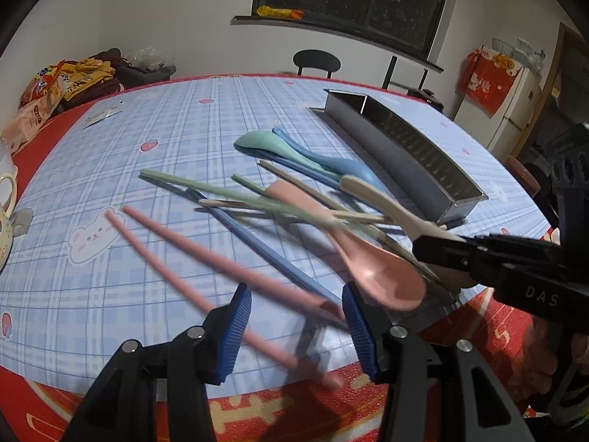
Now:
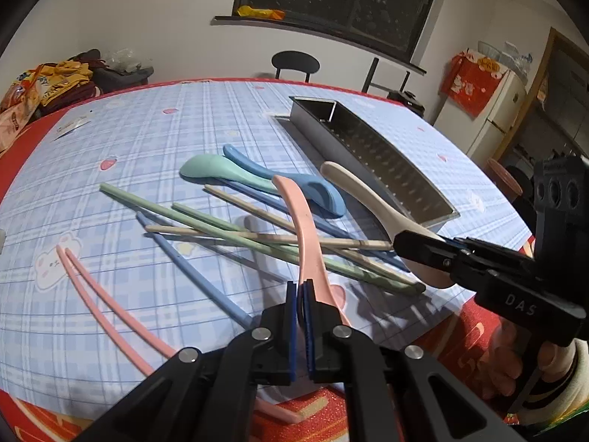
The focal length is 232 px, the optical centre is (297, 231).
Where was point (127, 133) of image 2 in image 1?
[165, 119]
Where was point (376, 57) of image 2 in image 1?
[395, 56]
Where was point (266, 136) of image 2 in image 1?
[305, 124]
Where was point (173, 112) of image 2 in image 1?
[210, 102]
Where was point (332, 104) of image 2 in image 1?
[363, 97]
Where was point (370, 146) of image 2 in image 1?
[401, 137]
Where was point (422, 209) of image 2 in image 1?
[453, 194]
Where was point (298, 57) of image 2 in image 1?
[319, 55]
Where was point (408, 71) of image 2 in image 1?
[426, 69]
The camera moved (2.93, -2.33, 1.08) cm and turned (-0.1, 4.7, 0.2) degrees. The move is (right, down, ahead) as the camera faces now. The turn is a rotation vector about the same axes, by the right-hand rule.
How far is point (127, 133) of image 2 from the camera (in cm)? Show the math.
Match in image 1: (165, 119)
Lens distortion: too large to triangulate
Depth ≈ 24.9 cm
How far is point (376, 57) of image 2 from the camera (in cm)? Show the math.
Match in image 1: (395, 56)
Lens distortion: too large to triangulate
Depth ≈ 116.8 cm
